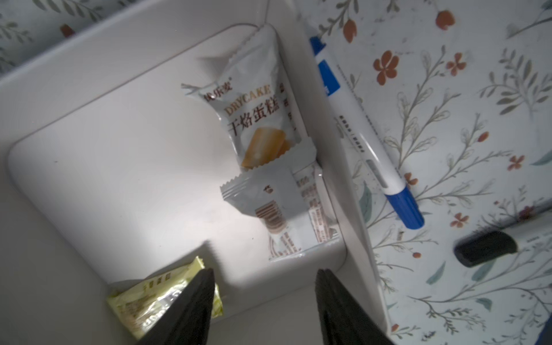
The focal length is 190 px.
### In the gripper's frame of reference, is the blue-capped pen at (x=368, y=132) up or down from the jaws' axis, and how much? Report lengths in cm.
up 5.4 centimeters

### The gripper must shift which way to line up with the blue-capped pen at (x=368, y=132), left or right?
right

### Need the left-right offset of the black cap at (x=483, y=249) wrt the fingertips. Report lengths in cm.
right 17.5 centimeters

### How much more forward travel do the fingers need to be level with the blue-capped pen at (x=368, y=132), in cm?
5.1 centimeters

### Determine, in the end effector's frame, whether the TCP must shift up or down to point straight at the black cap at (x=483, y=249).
down

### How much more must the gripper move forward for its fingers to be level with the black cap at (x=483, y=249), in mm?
53 millimeters

